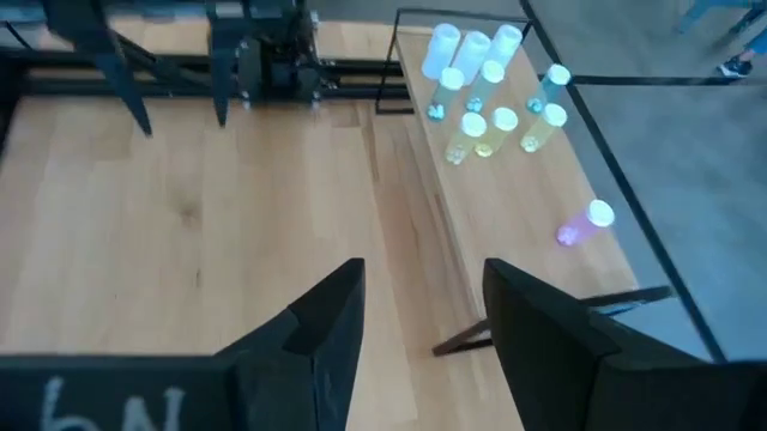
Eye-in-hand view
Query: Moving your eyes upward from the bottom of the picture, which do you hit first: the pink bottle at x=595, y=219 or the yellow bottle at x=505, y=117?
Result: The pink bottle
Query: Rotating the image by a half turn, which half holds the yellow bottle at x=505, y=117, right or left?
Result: Left
